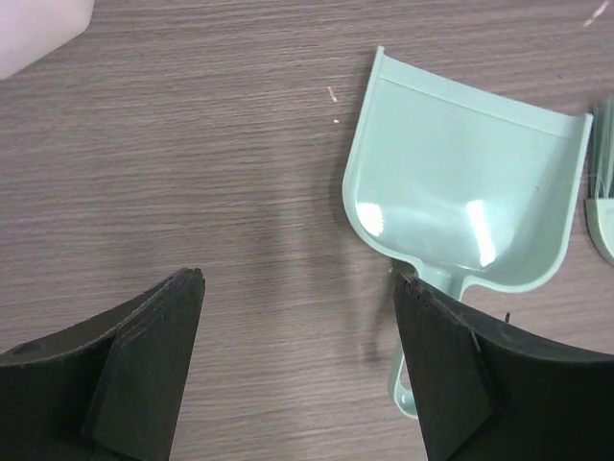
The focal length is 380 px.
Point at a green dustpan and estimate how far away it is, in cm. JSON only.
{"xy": [461, 180], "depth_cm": 24.2}
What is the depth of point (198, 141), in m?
0.239
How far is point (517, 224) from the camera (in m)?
0.244
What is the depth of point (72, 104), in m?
0.237
